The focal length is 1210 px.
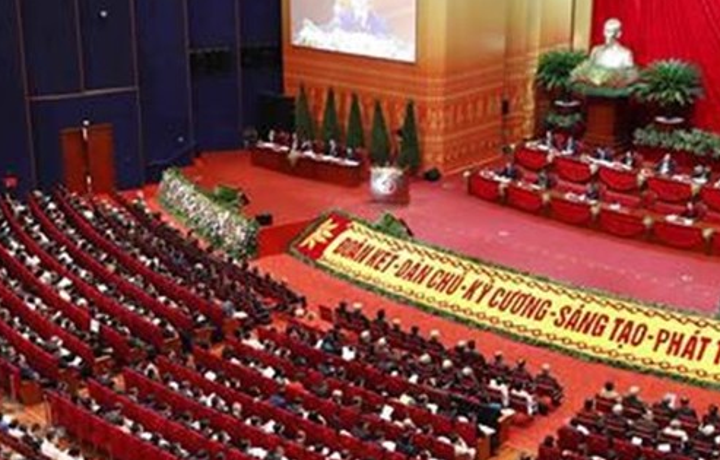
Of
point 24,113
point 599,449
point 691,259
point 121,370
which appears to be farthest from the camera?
point 24,113

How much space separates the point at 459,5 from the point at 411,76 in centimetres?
211

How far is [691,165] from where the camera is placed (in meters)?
29.0

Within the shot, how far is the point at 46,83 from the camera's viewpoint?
3074 centimetres

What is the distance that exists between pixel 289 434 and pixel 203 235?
10.5 meters

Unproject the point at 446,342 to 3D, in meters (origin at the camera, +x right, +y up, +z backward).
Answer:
(1.58, -2.07, -22.28)

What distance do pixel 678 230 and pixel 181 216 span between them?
11.3 metres

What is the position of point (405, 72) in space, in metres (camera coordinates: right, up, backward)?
(1.13, 3.97, -30.80)

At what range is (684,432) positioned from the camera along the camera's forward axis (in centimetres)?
1732

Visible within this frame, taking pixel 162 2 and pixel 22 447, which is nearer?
pixel 22 447

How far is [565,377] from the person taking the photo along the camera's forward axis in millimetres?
20723

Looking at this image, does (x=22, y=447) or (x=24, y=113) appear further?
(x=24, y=113)

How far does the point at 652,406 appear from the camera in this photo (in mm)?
18825

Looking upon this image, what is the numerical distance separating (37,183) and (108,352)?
39.0 ft

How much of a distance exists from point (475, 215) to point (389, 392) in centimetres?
960

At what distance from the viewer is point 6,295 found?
22499 mm

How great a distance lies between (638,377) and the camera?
20.7m

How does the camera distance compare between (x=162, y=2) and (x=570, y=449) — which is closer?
(x=570, y=449)

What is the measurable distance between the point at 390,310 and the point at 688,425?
290 inches

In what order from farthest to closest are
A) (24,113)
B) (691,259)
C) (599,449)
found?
(24,113), (691,259), (599,449)

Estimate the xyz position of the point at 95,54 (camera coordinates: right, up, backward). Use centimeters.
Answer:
(-686, 454, -3124)

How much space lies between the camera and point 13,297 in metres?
22.3

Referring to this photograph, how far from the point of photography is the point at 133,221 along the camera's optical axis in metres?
27.2
